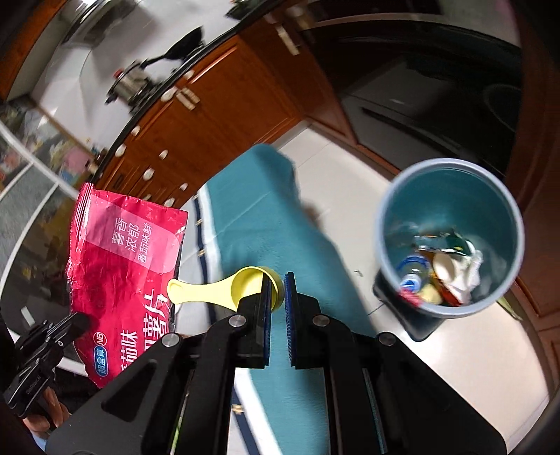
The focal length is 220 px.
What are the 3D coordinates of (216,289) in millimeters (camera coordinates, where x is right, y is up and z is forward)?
(-38, -40, 127)

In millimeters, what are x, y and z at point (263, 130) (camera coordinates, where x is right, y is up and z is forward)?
(-79, 550, 1151)

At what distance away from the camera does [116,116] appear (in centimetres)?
104.5

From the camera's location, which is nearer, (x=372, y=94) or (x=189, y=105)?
(x=372, y=94)

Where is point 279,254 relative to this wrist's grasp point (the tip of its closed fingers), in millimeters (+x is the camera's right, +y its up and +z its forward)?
(1, -1, 149)

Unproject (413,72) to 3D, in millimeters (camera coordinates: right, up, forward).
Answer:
(255, 288, 266)

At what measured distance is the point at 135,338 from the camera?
5.24 inches

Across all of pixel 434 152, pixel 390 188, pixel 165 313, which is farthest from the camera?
pixel 434 152

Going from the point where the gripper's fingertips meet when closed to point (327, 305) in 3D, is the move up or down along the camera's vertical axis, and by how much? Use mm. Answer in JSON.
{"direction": "down", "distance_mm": 47}

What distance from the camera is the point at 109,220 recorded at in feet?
0.455

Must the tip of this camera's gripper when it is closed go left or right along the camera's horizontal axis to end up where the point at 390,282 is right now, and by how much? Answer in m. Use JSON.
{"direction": "right", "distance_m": 0.138}

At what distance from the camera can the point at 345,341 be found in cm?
6.2

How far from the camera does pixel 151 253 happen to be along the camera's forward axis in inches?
6.20

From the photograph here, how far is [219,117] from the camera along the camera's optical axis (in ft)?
3.307

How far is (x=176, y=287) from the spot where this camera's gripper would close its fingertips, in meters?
0.075

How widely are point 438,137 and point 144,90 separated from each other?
1.435 metres

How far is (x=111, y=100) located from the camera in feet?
2.829

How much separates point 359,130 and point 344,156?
269mm

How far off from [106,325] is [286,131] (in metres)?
1.283

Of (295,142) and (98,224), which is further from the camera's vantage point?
(295,142)

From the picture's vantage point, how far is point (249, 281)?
0.123 m

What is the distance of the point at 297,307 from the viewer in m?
0.088

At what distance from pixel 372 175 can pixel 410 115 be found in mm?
471

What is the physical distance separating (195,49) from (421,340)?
170.3 cm

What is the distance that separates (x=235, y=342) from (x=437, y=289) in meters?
0.398

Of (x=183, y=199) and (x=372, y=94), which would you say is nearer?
(x=372, y=94)

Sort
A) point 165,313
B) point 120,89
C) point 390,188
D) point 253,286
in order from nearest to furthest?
1. point 253,286
2. point 165,313
3. point 390,188
4. point 120,89
